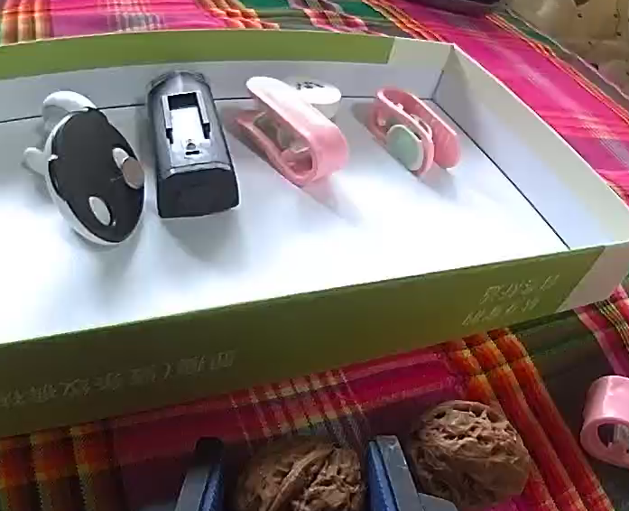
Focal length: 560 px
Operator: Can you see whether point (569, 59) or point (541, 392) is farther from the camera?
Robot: point (569, 59)
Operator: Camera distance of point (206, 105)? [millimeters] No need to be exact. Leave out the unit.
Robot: 194
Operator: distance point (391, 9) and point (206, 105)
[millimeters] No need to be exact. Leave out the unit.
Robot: 284
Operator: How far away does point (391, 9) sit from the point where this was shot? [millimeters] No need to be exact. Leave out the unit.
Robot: 417
